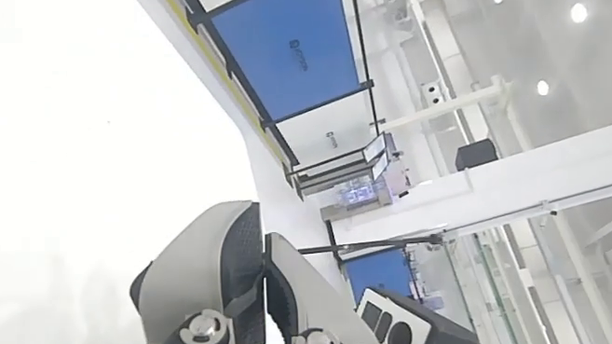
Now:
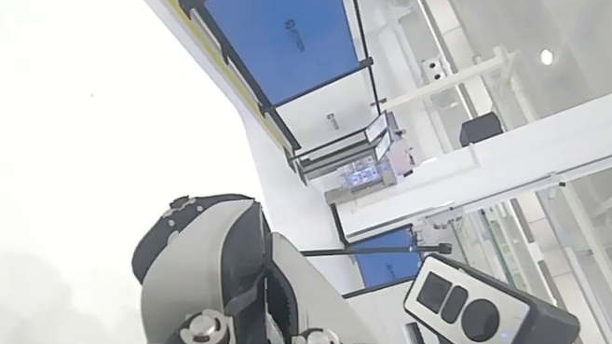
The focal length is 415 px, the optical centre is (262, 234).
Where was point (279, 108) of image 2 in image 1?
[280, 124]
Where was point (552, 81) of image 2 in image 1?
[548, 112]
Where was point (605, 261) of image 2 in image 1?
[593, 290]
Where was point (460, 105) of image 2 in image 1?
[457, 130]
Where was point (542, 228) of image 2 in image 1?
[533, 255]
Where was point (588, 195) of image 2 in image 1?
[579, 224]
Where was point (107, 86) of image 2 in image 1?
[122, 111]
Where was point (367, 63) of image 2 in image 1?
[368, 85]
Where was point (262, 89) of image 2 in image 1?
[264, 104]
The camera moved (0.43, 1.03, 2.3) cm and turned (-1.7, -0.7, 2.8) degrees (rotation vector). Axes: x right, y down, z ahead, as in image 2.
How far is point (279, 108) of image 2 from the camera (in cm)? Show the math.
In image 1: (280, 124)
Lens distortion: small
Corrected for the turn = (280, 124) rotated by (1.7, 0.7, -2.8) degrees = (280, 110)
Disparity in y = 110 − 108 = 2 px, too small to triangulate
Estimated depth ≈ 378.0 cm
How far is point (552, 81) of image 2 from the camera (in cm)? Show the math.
In image 1: (548, 112)
Lens distortion: small
Corrected for the turn = (548, 112) rotated by (1.7, 0.7, -2.8) degrees = (552, 83)
Disparity in y = 83 − 81 = 2 px, too small to triangulate
Estimated depth ≈ 425.2 cm
